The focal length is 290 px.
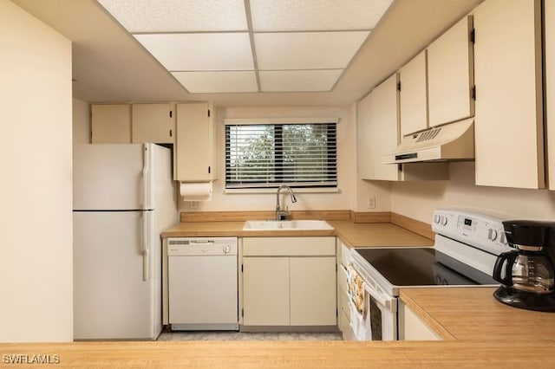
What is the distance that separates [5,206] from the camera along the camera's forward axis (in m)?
1.22

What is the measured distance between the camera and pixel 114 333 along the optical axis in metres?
2.38

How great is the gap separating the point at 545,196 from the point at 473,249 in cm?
41

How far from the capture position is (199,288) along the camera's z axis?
256cm

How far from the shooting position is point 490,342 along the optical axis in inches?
32.8

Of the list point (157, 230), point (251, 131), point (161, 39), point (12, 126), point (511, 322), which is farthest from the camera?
point (251, 131)

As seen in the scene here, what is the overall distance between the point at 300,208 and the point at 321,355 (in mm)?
2523

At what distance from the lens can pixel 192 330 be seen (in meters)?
2.63

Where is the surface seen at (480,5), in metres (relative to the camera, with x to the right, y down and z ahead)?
(0.90, -0.79, 1.26)

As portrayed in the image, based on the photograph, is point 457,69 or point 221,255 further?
point 221,255

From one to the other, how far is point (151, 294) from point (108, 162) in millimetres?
1150

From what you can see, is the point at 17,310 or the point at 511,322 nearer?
the point at 511,322

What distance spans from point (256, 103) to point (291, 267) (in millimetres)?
1696

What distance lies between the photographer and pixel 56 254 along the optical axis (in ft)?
4.88

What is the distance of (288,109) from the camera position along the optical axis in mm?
3195

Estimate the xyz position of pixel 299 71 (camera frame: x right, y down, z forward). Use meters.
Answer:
(0.16, -0.83, 2.08)

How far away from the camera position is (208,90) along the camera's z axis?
2.52m

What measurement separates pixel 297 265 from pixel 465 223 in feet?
4.60

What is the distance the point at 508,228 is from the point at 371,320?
79 centimetres

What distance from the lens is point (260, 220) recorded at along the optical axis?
3.16 meters

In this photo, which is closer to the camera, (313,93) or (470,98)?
(470,98)

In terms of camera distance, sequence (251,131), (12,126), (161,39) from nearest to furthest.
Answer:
(12,126), (161,39), (251,131)

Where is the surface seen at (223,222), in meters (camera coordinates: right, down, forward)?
(-0.59, 0.41, 3.14)
